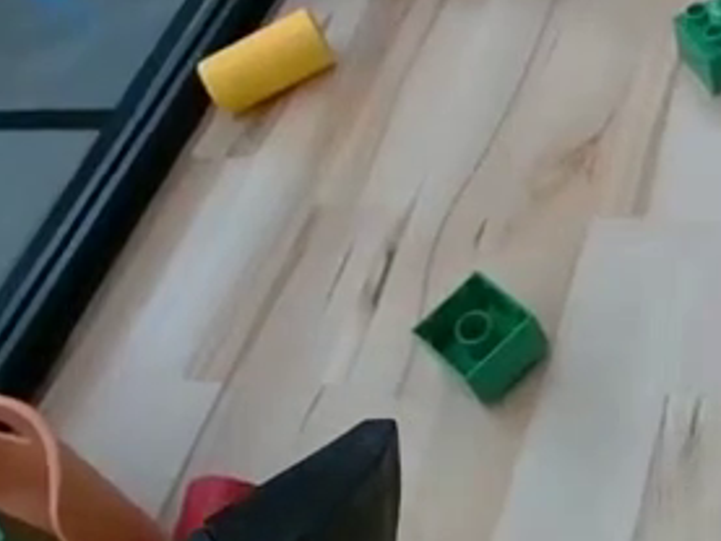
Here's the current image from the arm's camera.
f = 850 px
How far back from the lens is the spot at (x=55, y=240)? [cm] Somewhere near 42.8 cm.
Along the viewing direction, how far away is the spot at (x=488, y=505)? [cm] It's about 26.8 cm away.
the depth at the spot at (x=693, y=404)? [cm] Depth: 25.5 cm.
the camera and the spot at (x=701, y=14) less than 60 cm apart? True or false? true
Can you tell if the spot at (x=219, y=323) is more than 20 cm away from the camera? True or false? true
